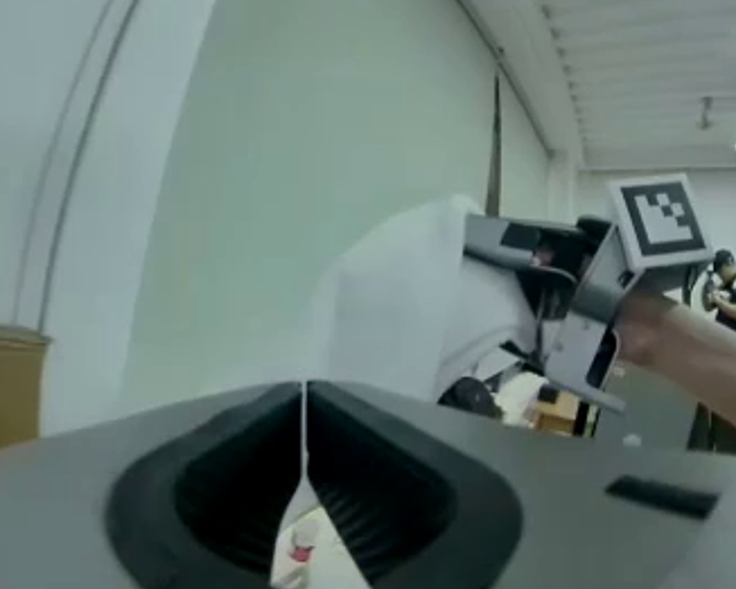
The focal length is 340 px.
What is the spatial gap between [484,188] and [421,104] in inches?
28.11

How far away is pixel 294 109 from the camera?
2.119 feet

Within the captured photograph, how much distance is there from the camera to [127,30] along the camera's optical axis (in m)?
0.236

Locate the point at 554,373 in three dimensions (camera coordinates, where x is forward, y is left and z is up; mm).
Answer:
(231, -127, -57)

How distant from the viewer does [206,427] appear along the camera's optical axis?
0.080m

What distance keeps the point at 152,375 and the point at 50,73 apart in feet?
1.556

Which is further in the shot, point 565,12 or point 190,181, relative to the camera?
point 565,12

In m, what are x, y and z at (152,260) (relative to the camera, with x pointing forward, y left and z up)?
(0.468, 0.338, 0.042)

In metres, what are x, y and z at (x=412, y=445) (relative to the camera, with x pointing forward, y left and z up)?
(0.080, -0.011, -0.035)

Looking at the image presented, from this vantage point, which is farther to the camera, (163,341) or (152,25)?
(163,341)

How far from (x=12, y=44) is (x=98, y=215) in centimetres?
21.4

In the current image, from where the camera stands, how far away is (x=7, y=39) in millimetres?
156

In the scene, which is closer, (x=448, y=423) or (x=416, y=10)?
(x=448, y=423)

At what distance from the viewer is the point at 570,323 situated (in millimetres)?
221

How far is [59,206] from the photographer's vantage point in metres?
0.245

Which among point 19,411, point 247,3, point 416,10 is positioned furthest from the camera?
point 416,10

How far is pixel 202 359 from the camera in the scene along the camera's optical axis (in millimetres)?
580

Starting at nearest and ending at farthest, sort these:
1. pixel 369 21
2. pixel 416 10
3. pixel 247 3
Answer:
pixel 247 3 → pixel 369 21 → pixel 416 10

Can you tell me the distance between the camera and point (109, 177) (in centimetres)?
26.9

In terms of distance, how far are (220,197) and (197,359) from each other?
0.988 feet

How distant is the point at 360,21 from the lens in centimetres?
76.6

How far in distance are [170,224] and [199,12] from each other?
1.079 ft

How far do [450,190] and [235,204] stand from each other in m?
0.976
